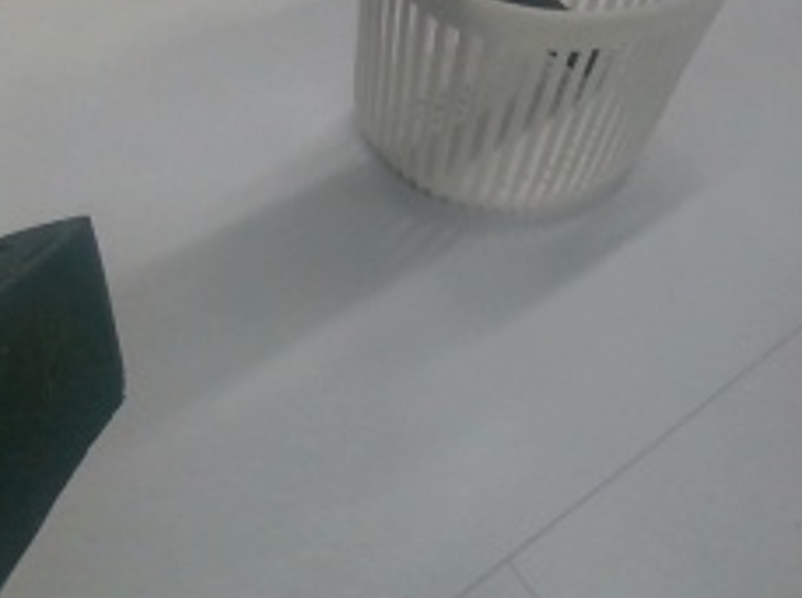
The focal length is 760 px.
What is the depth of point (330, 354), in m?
0.24
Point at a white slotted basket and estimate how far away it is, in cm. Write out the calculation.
Location: (513, 96)
Edge pixels: (358, 52), (691, 52)
Span in the image = 691 - 358 = 333 px
Real span ~ 11.2 cm
Depth = focal length * real span / span in the image = 760 * 11.2 / 333 = 25.6 cm
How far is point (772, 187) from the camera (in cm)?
32.8
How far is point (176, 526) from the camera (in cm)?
20.6
